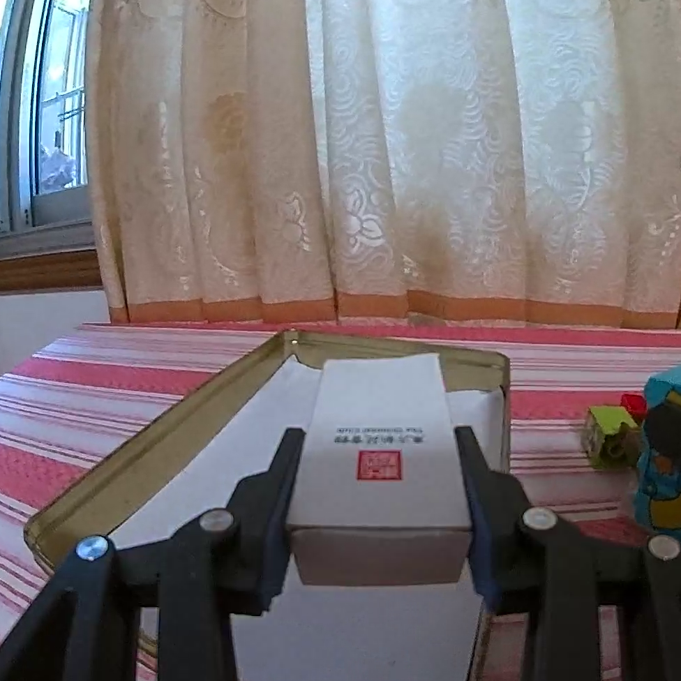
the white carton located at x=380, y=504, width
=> 3.9 cm.
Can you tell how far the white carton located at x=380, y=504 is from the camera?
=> 8.8 cm.
